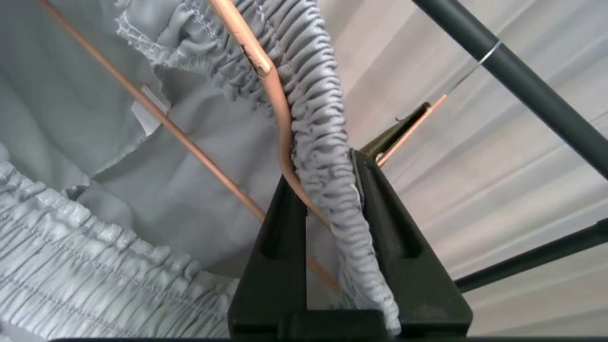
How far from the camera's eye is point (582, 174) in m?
0.89

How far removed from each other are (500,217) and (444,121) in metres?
0.42

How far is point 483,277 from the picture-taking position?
44.5 centimetres

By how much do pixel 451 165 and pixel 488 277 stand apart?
0.67m

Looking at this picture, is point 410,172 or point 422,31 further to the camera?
point 410,172

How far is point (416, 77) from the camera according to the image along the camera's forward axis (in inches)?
36.88

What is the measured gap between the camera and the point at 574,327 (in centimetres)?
117.7

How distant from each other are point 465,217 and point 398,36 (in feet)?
2.27

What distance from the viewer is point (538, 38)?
76.7cm

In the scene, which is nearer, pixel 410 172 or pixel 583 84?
pixel 583 84

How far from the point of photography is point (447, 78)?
35.45 inches

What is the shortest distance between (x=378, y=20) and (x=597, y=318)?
1.36m

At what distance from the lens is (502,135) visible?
0.92 m

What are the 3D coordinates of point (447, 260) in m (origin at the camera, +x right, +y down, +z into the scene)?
(0.599, 0.360, 1.223)

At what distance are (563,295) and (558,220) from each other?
13.97 inches

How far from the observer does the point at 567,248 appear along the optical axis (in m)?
0.35

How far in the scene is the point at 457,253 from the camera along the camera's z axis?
120.0 centimetres

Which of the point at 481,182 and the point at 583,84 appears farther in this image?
the point at 481,182

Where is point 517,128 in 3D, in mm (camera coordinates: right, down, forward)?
(653, -131, 899)

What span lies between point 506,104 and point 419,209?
0.48 meters

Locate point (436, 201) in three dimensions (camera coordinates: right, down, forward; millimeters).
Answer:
(508, 111, 1128)
